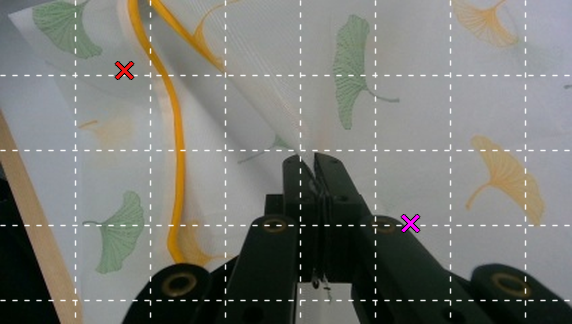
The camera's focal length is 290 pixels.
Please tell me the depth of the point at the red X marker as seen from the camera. approximately 0.241 meters
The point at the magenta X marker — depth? approximately 0.185 meters
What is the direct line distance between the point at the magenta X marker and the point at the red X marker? approximately 0.248 meters
